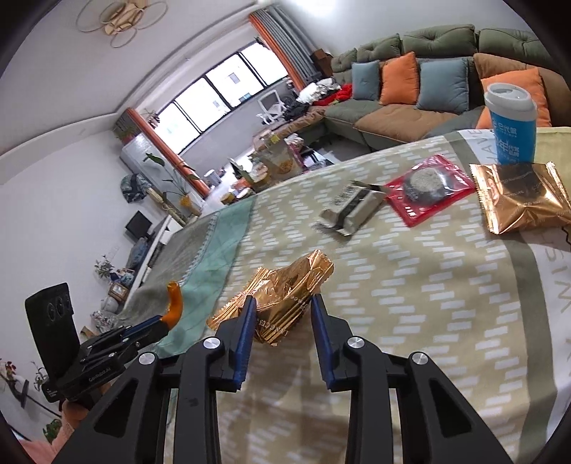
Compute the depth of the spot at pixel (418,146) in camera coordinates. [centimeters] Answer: 19.7
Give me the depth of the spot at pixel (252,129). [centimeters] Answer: 412.4
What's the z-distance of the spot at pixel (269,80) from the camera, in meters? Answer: 3.669
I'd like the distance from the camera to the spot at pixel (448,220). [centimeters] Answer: 13.5
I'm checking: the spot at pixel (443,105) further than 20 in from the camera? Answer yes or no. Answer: yes
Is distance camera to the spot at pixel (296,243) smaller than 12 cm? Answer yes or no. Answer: no
